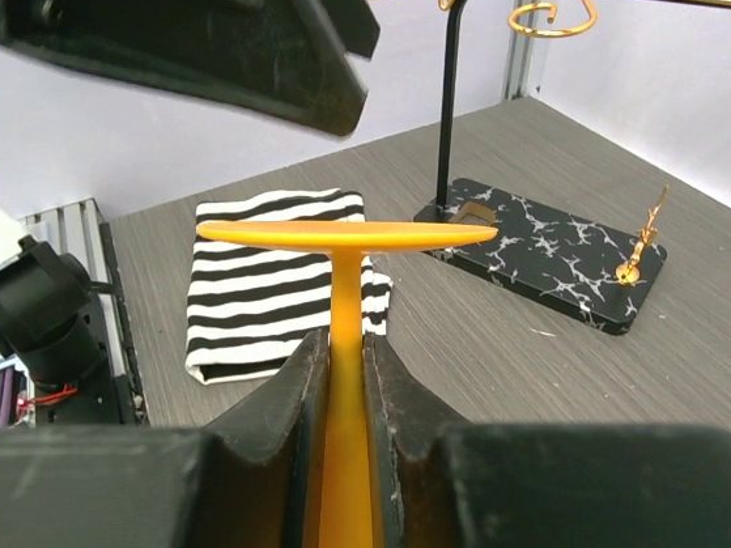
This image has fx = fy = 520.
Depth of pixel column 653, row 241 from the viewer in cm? 59.5 centimetres
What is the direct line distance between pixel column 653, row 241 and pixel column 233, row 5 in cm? 60.2 centimetres
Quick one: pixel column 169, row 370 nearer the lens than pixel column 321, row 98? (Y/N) N
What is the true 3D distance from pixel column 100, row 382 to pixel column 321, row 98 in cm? 44.7 centimetres
